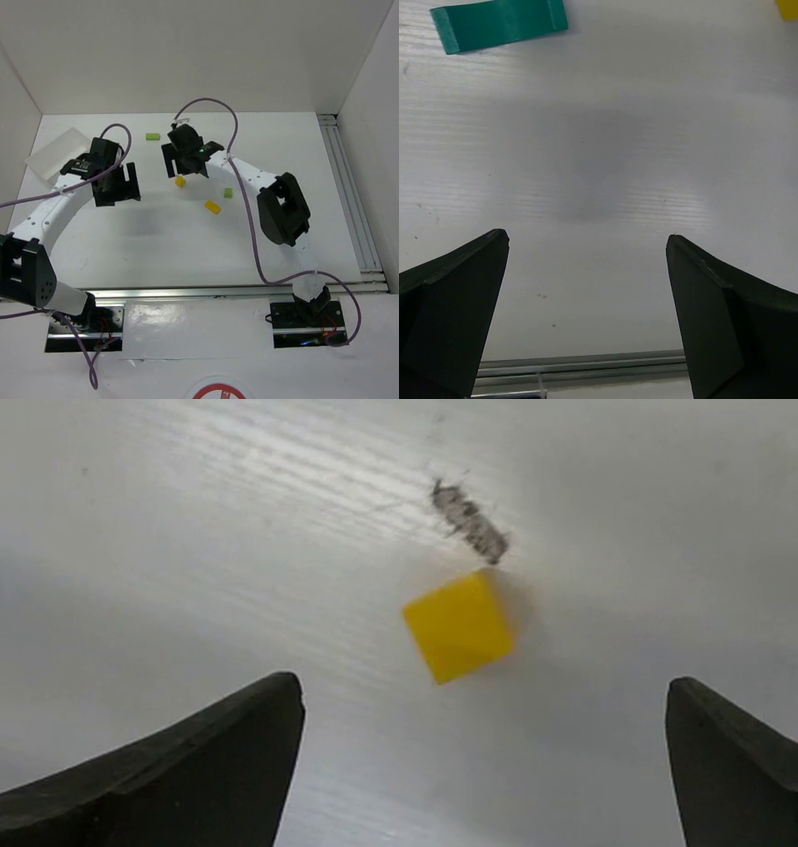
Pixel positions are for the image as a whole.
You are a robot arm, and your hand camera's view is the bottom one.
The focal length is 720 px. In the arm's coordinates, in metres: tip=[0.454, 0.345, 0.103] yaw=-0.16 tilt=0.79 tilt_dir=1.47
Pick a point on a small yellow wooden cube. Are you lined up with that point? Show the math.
Small yellow wooden cube: pixel (458, 626)
Going straight down, the gripper lands at: (503, 649)
Offset right in the image ~ -0.012 m
Offset up in the image ~ 0.006 m
Image right, in the arm's axes = (cos(yaw), sin(yaw)) = (cos(-0.16), sin(-0.16)) = (0.987, -0.159)
Image up, in the arm's axes = (-sin(yaw), cos(yaw)) = (0.159, 0.987)
Move = offset right * image right + offset up * image up = -0.012 * (0.987, -0.159) + 0.006 * (0.159, 0.987) = (-0.011, 0.008) m
New position = tip + move = (0.454, 0.345) + (-0.011, 0.008) = (0.443, 0.353) m
Distance to move = sqrt((-0.011)**2 + 0.008**2) = 0.014 m
Lined up (within 0.02 m)? 0.014 < 0.02, so yes
